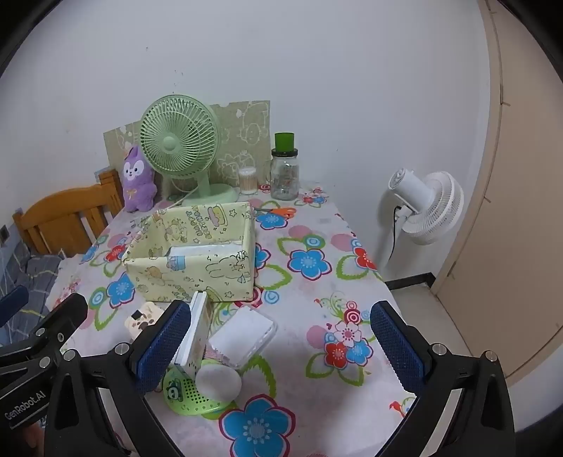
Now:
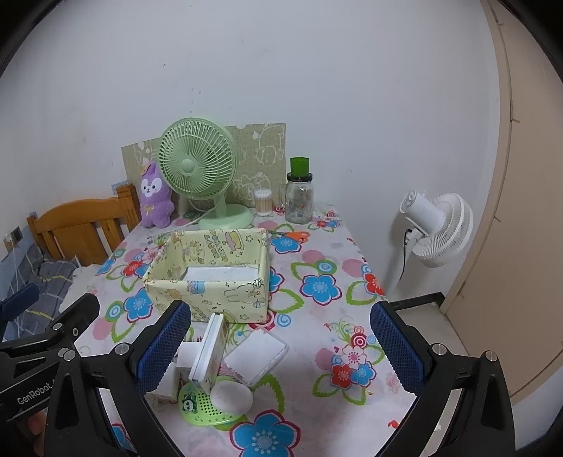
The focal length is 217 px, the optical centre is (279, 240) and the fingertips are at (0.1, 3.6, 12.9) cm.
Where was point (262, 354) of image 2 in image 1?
[249, 334]
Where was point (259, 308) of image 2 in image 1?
[244, 283]
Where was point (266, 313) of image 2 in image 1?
[253, 290]
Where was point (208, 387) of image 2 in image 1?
[192, 372]
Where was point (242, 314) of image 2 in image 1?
[226, 292]
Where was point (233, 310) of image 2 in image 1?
[217, 287]
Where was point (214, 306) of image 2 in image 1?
[197, 283]
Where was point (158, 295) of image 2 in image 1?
[138, 275]
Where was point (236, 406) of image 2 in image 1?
[224, 392]
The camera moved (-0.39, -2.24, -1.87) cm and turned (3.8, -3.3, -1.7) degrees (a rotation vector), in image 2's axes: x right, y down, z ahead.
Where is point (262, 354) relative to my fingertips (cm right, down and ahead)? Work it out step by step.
In image 1: (249, 334)
Lens distortion: too large to triangulate
Estimated depth ≈ 26.8 cm
Right of the camera ≈ -2.4 cm
Down from the camera ≈ 15.7 cm
From the fingertips = (right, down, depth) - fingertips = (-2.4, 15.7, 26.8) - (0.1, 3.6, 12.9) = (-2.5, 12.1, 13.9) cm
If I closed now, would that point be between the fingertips? no
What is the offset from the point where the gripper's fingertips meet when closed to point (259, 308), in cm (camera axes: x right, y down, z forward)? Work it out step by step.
In image 1: (244, 283)
Lens distortion: too large to triangulate
Estimated depth ≈ 31.5 cm
Right of the camera ≈ -3.1 cm
Down from the camera ≈ 10.2 cm
From the fingertips = (right, down, depth) - fingertips = (-3.1, 10.2, 31.5) - (0.1, 3.6, 12.9) = (-3.2, 6.6, 18.6) cm
If I closed now, would that point be between the fingertips? no
